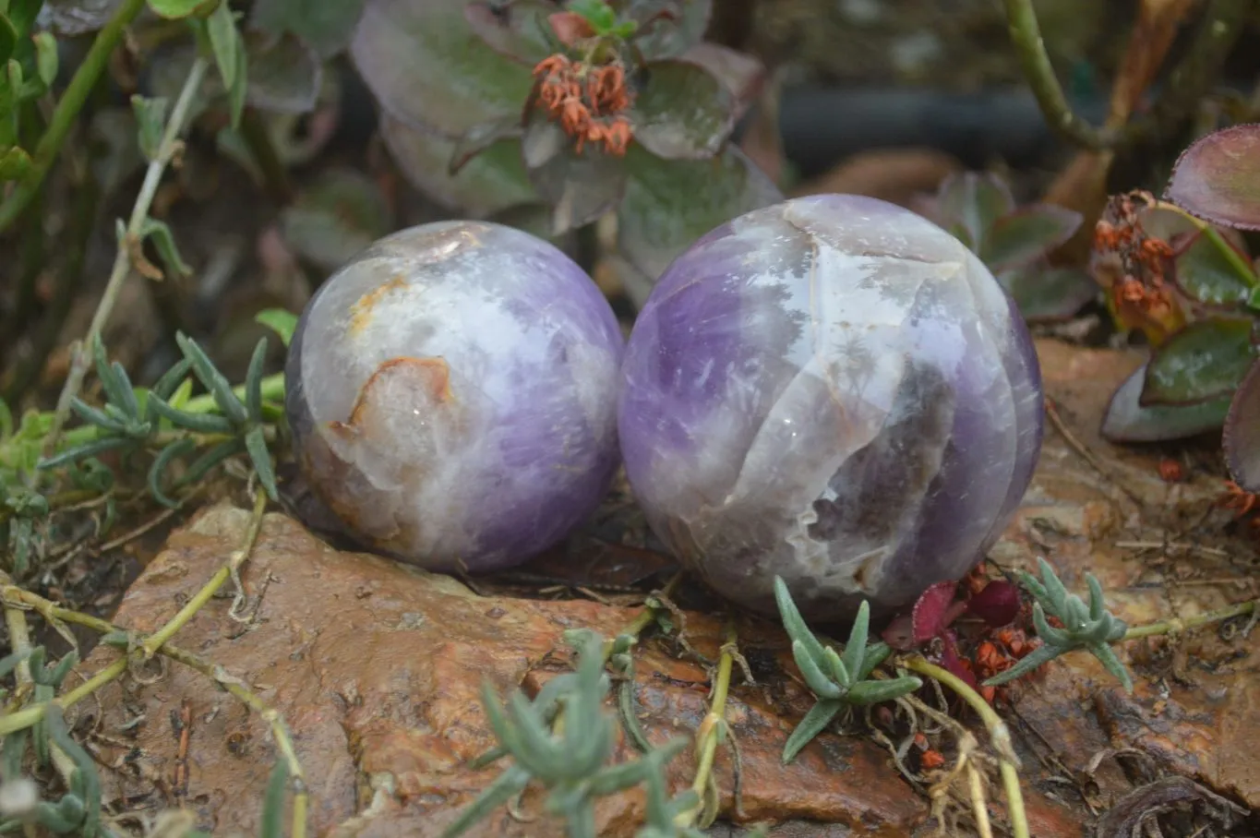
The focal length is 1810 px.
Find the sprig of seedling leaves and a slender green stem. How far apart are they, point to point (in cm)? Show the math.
Sprig of seedling leaves: pixel (196, 426), depth ≈ 29.6 cm
Slender green stem: pixel (124, 251), depth ≈ 32.2 cm
Offset across the image ≈ 3.7 cm
Depth offset = 32.2 − 29.6 = 2.6 cm
Distance = √(offset across the image² + depth offset²) = √(3.7² + 2.6²) = 4.5 cm
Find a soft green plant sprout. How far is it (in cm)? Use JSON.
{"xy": [835, 671], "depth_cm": 26.1}
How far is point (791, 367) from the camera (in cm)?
26.3
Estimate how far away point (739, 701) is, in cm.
27.6
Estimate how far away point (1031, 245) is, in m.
0.353
